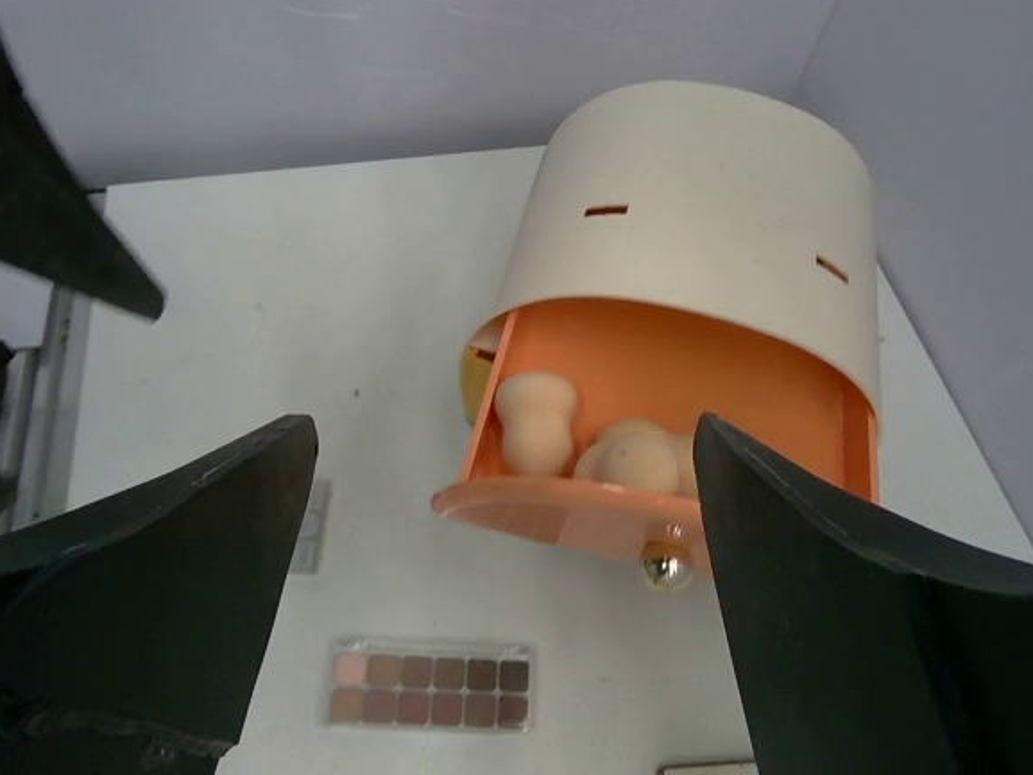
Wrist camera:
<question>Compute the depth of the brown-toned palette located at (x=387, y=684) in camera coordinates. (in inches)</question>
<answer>That's 17.6 inches.</answer>
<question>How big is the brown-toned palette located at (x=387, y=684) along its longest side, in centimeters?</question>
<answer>About 12.7 centimeters, I think.</answer>
